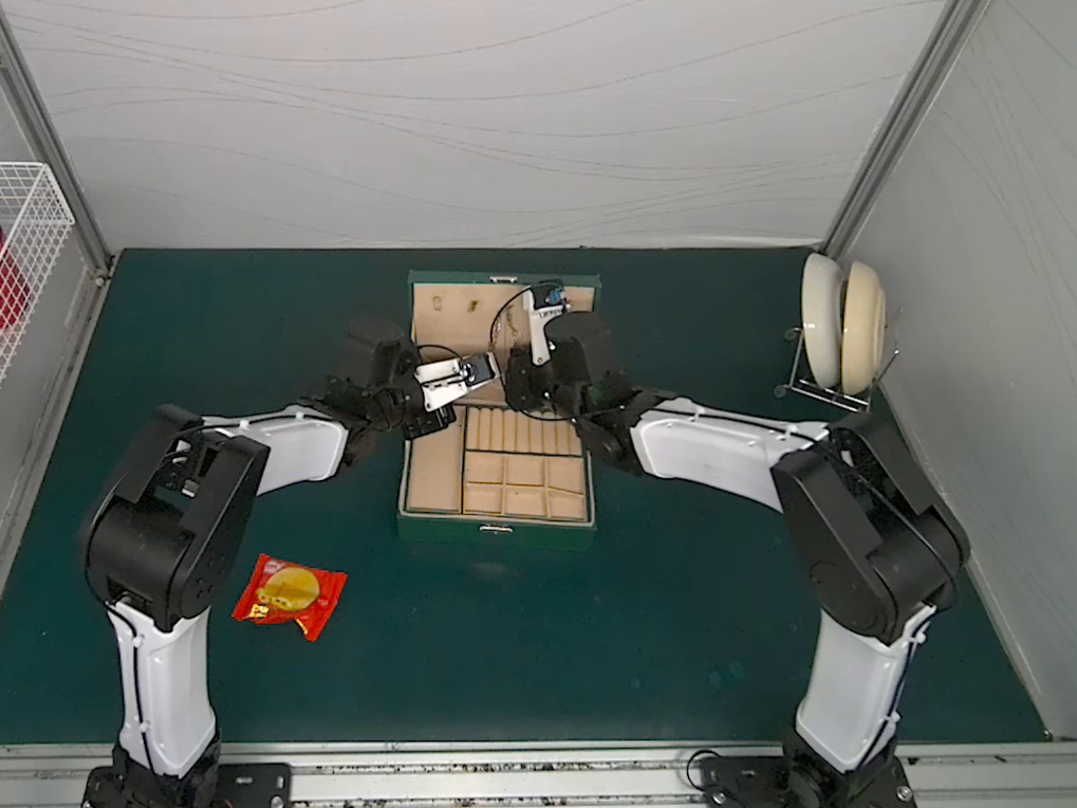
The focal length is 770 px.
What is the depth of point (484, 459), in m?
0.95
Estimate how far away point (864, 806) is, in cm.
69.8
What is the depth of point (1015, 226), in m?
0.89
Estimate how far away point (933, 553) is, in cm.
51.5
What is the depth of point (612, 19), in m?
0.98
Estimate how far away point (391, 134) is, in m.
1.10
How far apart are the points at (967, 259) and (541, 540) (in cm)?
64.9
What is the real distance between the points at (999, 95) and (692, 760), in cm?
83.3
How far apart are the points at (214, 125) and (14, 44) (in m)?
0.26
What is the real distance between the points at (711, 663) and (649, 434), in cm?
32.9
